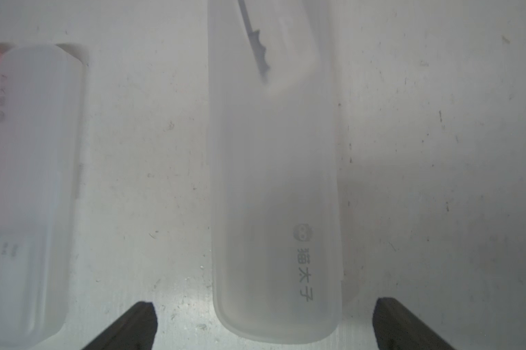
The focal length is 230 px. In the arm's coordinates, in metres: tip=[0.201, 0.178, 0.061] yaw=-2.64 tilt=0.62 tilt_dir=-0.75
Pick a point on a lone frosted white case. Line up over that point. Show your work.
Lone frosted white case: at (274, 176)
Going straight down, the gripper lands at: (267, 271)
Offset right in the image: about 0.004 m
Offset up in the image: about 0.056 m
Image right, in the arm's axes = (cos(yaw), sin(yaw)) = (cos(-2.64), sin(-2.64)) = (-0.877, -0.481)
Image up, in the arm's axes = (-sin(yaw), cos(yaw)) = (0.481, -0.877)
Move = offset right * image right + offset up * image up = 0.004 * (-0.877, -0.481) + 0.056 * (0.481, -0.877) = (0.023, -0.051) m
Goal = tip + move = (0.201, 0.178) + (0.023, -0.051) = (0.224, 0.127) m
Distance to move = sqrt(0.023^2 + (-0.051)^2) = 0.056 m
Already lined up (within 0.02 m)? 0.056 >= 0.02, so no
